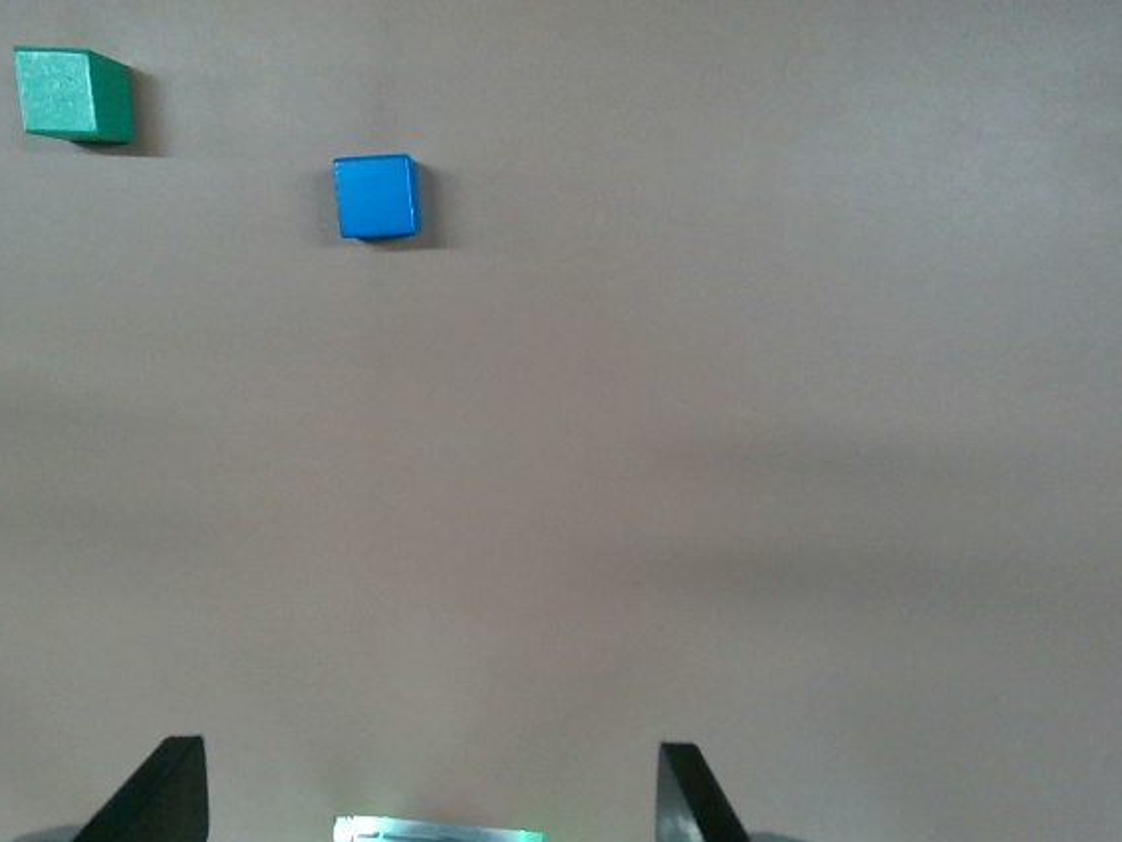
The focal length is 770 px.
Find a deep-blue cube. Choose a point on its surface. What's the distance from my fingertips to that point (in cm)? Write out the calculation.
Where the fingertips would meet: pixel (440, 759), depth ≈ 16.4 cm
Deep-blue cube: pixel (378, 189), depth ≈ 49.9 cm
Ahead = object depth − fingertip depth = 49.9 − 16.4 = 33.5 cm
Right of the fingertips ≈ -6.3 cm
Down from the fingertips ≈ -24.9 cm
Straight-line distance = √(ahead² + right² + down²) = √(33.5² + (-6.3)² + (-24.9)²) = 42.2 cm
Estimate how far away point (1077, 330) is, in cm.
55.9
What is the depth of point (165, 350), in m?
0.581
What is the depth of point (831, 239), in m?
0.545
